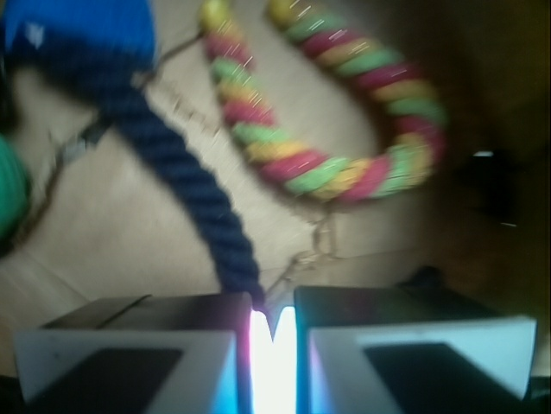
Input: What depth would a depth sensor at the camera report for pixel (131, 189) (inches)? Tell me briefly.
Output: About 4.5 inches from the camera.
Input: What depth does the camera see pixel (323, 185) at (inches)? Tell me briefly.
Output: Around 4.7 inches.
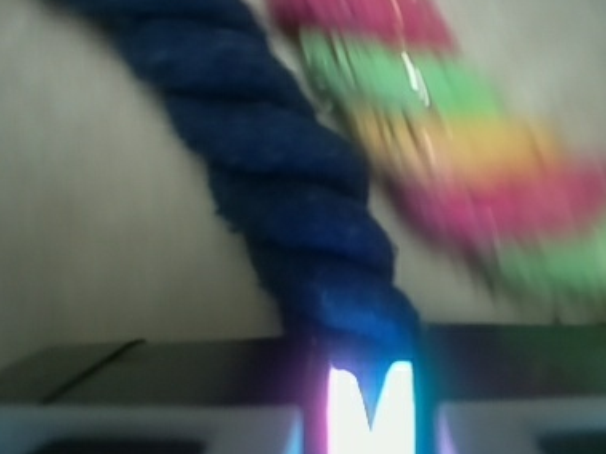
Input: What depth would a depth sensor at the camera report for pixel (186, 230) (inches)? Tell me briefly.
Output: About 3.0 inches from the camera.
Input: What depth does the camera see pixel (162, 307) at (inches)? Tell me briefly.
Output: Around 3.0 inches.
